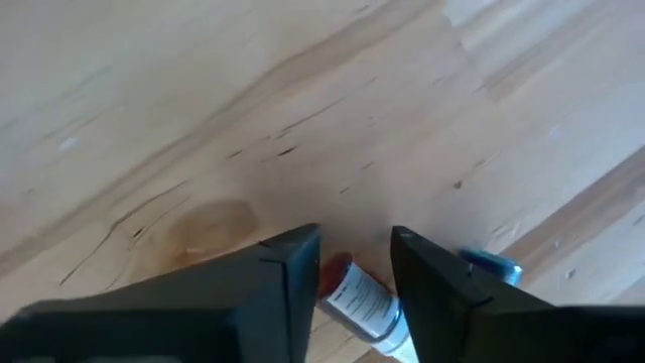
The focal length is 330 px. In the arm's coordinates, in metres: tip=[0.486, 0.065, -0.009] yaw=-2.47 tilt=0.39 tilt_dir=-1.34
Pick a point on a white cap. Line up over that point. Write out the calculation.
White cap: at (395, 347)
Going straight down, the gripper lands at: (360, 236)
Error right in the picture ~ 0.006 m
Error up in the picture ~ -0.029 m
Picture right, in the arm's axes = (cos(yaw), sin(yaw)) = (cos(-2.47), sin(-2.47)) = (-0.783, -0.622)
Picture up, in the arm's axes = (-sin(yaw), cos(yaw)) = (0.622, -0.783)
Move = error right * picture right + error up * picture up = 0.006 * (-0.783, -0.622) + (-0.029) * (0.622, -0.783) = (-0.023, 0.019) m
New position = tip + move = (0.486, 0.065) + (-0.023, 0.019) = (0.463, 0.084) m
Length of the move = sqrt((-0.023)**2 + 0.019**2) = 0.030 m
Lined up to begin with (within 0.02 m)? 0.030 >= 0.02, so no
